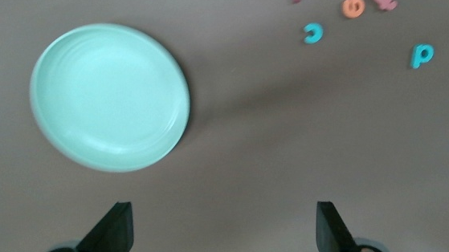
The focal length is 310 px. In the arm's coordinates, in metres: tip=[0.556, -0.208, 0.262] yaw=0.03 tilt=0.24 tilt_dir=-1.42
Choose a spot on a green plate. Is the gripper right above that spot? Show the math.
Green plate: at (111, 96)
Spot straight below the gripper: (231, 73)
Offset right in the image ~ -0.162 m
Offset up in the image ~ -0.026 m
Image right, in the arm's axes = (cos(yaw), sin(yaw)) = (cos(0.03), sin(0.03)) = (1.000, 0.030)
Image up, in the arm's axes = (-sin(yaw), cos(yaw)) = (-0.030, 1.000)
Move = offset right * image right + offset up * image up = -0.162 * (1.000, 0.030) + (-0.026) * (-0.030, 1.000) = (-0.161, -0.031) m
New position = tip + move = (0.556, -0.208) + (-0.161, -0.031) = (0.395, -0.239) m
Length of the move = sqrt((-0.161)**2 + (-0.031)**2) = 0.164 m
Lined up (within 0.02 m)? 0.164 >= 0.02, so no
